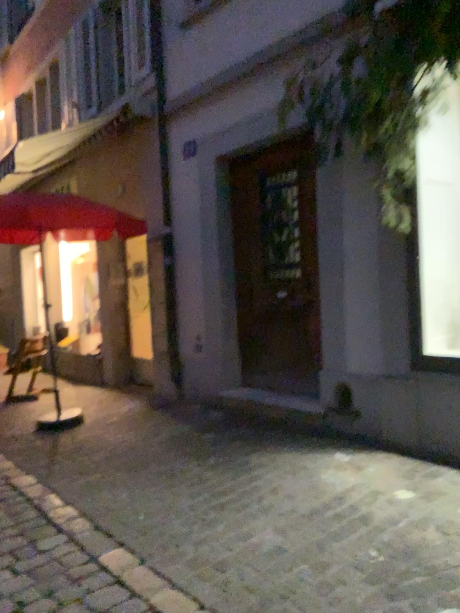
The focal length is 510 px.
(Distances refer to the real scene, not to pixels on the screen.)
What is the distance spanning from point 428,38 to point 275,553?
2.83 meters

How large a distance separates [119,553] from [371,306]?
2236 millimetres

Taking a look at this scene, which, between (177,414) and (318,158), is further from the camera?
(177,414)

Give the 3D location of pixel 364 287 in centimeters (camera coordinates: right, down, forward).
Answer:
(96, -9, 364)

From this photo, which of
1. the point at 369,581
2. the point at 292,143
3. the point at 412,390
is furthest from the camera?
the point at 292,143

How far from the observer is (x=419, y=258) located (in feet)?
11.7

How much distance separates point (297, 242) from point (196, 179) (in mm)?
1274

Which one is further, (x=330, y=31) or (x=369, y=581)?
(x=330, y=31)

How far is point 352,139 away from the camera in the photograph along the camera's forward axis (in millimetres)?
3619

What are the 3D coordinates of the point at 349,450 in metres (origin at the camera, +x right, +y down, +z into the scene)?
(0.82, 1.02, 3.48)

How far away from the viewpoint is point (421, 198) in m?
3.68

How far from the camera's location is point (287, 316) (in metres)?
4.53

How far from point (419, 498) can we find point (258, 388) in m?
2.22

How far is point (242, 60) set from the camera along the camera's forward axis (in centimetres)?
436

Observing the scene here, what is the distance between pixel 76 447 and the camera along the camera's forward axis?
402 cm

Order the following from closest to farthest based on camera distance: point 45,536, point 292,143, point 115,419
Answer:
1. point 45,536
2. point 292,143
3. point 115,419

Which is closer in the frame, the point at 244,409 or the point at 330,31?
the point at 330,31

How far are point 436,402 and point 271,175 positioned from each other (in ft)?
7.89

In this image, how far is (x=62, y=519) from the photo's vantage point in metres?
2.85

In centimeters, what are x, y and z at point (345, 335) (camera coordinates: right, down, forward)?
(86, 26, 379)

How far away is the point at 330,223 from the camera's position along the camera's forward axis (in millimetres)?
3830

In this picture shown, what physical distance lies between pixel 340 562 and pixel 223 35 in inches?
173

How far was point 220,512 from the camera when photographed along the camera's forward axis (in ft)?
9.02
